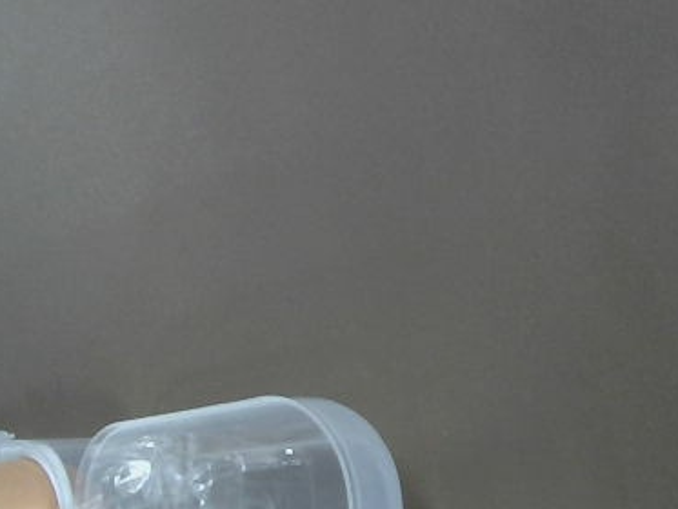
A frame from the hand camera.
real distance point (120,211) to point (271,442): 11.2 centimetres
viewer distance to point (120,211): 29.1 centimetres
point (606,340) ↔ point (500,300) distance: 2.7 centimetres
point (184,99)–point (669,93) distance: 15.3 centimetres
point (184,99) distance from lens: 27.6 centimetres
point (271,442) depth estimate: 22.0 centimetres
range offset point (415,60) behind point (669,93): 3.9 centimetres
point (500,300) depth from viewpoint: 20.4 centimetres
